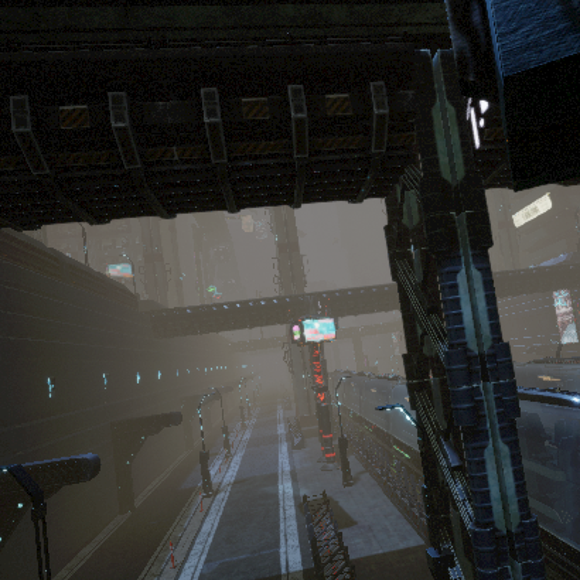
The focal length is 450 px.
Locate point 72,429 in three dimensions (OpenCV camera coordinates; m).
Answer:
(-9.48, 6.28, 21.05)

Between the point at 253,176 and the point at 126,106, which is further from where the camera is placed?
the point at 253,176

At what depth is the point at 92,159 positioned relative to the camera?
7617 millimetres

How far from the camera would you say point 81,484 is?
21.0m

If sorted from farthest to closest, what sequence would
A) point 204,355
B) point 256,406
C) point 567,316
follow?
point 256,406 → point 204,355 → point 567,316

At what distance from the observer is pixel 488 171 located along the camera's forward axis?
909 cm

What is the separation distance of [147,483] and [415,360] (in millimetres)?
27000

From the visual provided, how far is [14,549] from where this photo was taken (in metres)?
16.0

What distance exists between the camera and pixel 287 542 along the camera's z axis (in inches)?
665

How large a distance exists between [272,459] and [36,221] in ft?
89.2

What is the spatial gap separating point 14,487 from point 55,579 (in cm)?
662

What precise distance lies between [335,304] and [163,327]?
1370cm

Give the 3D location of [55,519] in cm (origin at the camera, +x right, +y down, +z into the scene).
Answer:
(-925, 929, 1882)

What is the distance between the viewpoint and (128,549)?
19222mm

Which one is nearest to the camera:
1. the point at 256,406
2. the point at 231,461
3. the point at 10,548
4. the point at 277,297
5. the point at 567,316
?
the point at 10,548

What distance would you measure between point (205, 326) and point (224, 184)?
2968 centimetres

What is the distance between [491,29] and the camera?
7.96ft

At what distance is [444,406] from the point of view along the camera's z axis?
9.70m

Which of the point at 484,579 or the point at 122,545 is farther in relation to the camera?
the point at 122,545

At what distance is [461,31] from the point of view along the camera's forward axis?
305cm

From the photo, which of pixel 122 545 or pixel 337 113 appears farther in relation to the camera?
pixel 122 545

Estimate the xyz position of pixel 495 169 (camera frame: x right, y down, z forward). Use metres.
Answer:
(4.09, -2.37, 8.68)

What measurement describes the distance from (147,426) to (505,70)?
26.3m
